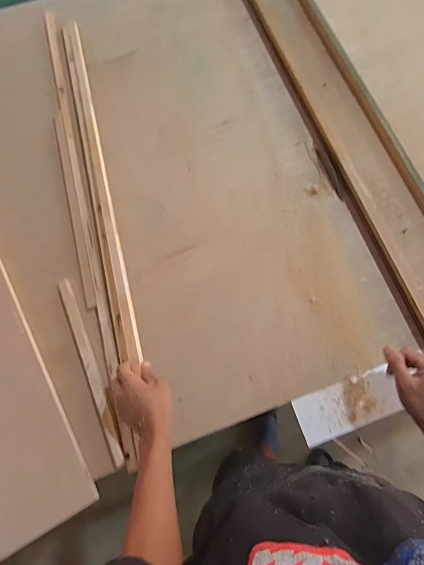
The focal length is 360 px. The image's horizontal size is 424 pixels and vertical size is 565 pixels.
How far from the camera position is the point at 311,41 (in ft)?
2.90

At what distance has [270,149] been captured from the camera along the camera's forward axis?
0.82m

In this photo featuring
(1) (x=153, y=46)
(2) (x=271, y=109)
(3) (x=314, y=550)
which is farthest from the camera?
(1) (x=153, y=46)

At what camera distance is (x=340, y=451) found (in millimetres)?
1304

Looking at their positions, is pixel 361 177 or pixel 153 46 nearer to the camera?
pixel 361 177

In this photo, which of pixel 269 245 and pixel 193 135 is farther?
pixel 193 135

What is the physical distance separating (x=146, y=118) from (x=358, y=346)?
696 mm

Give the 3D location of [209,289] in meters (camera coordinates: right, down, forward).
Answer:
(-0.003, 0.014, 0.733)

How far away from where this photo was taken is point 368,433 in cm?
131.3

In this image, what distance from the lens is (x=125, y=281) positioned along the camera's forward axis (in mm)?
728

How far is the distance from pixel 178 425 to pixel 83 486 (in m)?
0.18

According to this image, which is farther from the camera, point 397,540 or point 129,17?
point 129,17

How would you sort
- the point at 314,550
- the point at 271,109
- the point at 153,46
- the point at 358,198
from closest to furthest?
the point at 314,550
the point at 358,198
the point at 271,109
the point at 153,46

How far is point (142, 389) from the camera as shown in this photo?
22.92 inches

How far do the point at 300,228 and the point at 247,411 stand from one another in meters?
0.38

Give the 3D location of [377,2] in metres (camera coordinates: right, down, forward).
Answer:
(0.445, -0.752, 0.941)

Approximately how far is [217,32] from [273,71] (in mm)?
193

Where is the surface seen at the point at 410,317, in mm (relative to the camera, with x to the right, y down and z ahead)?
(381, 67, 658)

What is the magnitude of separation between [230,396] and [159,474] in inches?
8.21

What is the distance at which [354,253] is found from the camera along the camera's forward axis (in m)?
0.72

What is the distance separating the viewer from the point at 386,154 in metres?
0.77

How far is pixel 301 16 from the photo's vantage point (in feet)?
3.00

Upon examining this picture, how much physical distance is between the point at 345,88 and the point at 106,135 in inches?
22.23
